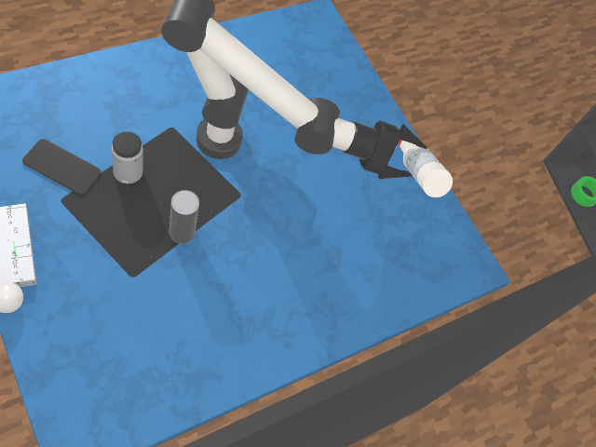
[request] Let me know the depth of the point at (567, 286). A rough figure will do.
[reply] 1.0 meters
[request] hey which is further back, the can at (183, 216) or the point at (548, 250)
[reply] the point at (548, 250)
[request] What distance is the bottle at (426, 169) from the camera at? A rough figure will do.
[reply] 1.4 meters
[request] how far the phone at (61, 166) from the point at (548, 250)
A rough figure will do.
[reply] 1.8 meters
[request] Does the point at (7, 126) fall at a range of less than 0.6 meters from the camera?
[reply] no
